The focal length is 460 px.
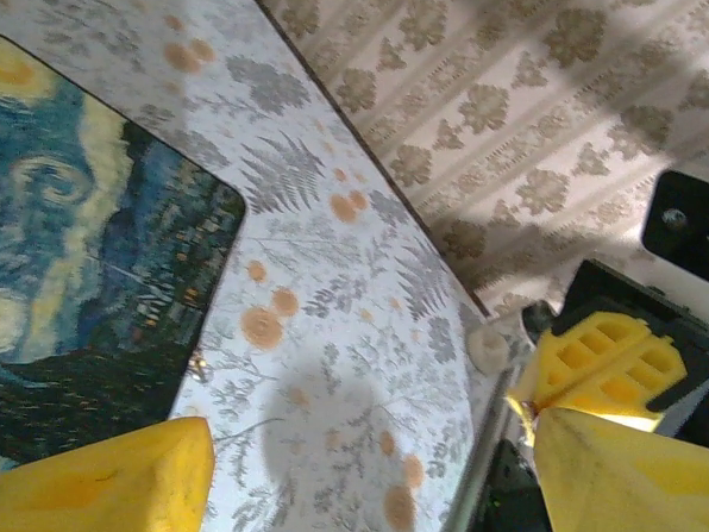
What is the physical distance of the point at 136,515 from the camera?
0.067m

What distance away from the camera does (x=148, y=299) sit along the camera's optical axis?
0.822 ft

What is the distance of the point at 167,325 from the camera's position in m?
0.251

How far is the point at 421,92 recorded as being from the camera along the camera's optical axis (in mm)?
662

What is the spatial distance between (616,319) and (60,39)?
0.470 metres

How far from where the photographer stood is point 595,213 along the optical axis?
615mm

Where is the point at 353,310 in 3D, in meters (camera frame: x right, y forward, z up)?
(0.000, 0.496, -0.047)

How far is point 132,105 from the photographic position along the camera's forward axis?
0.419 metres

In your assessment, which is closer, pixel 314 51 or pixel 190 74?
pixel 190 74

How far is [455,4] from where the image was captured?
598mm

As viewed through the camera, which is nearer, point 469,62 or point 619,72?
point 619,72

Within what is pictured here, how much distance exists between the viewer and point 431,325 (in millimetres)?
581

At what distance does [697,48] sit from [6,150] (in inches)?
25.45

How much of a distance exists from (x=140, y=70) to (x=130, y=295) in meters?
0.299

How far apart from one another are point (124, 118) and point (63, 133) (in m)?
0.043

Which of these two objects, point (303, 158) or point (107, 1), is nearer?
point (107, 1)

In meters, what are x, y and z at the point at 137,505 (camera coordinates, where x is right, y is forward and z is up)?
(-0.031, 0.067, -0.035)
